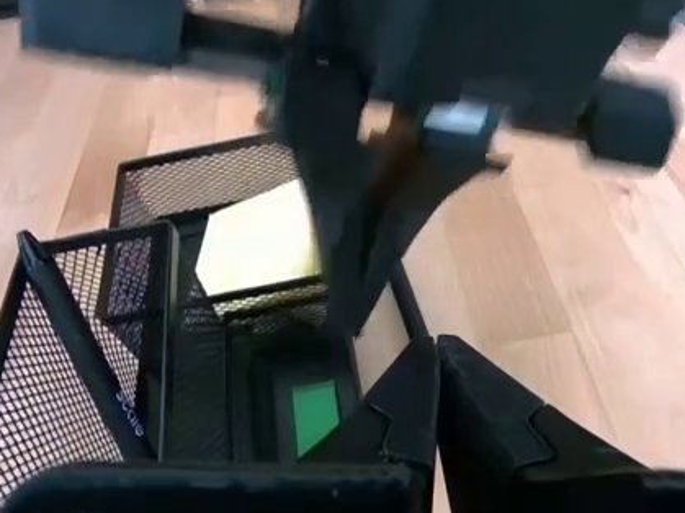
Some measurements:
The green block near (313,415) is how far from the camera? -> 23.0cm
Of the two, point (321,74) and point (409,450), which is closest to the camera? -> Point (409,450)
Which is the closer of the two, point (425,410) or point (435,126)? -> Point (425,410)
